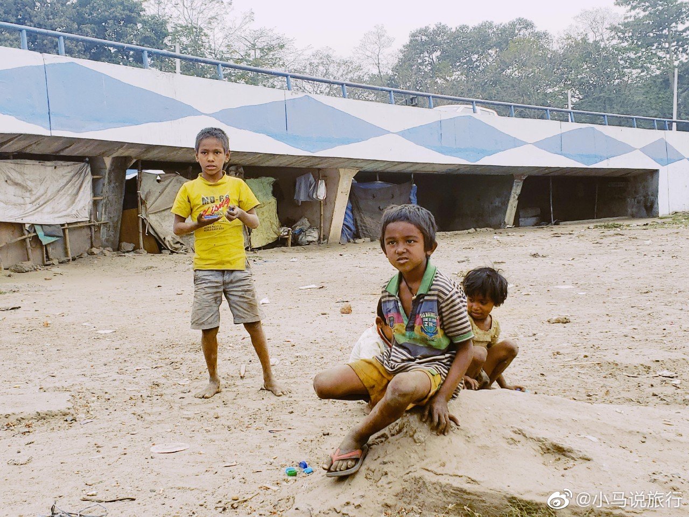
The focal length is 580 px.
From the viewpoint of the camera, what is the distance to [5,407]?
2988mm

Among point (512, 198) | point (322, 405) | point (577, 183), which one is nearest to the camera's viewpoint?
point (322, 405)

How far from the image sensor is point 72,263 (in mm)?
10258

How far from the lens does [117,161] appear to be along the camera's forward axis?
35.3ft

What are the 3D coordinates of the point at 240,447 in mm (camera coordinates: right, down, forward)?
(-450, 818, 2527)

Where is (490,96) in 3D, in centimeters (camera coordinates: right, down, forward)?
(848, -942, 3406)

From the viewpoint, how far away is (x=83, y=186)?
34.1 feet

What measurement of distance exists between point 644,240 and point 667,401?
864 centimetres

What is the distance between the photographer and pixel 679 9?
118 feet

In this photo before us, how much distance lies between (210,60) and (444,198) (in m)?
10.7

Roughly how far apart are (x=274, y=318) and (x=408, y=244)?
12.1 feet

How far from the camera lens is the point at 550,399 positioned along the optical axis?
2.35 metres

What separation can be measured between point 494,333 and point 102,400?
214cm

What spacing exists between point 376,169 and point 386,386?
40.0ft

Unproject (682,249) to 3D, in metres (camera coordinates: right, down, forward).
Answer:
(5.04, -0.13, 8.72)

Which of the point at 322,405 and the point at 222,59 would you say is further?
the point at 222,59

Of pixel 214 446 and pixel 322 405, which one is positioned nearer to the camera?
pixel 214 446

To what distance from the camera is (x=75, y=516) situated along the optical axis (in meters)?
1.91

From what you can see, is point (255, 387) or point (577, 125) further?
point (577, 125)

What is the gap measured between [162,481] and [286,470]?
0.47 metres

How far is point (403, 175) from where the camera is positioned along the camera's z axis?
16953 mm

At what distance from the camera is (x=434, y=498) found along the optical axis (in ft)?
6.05

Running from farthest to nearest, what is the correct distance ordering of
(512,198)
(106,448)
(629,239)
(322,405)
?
(512,198)
(629,239)
(322,405)
(106,448)
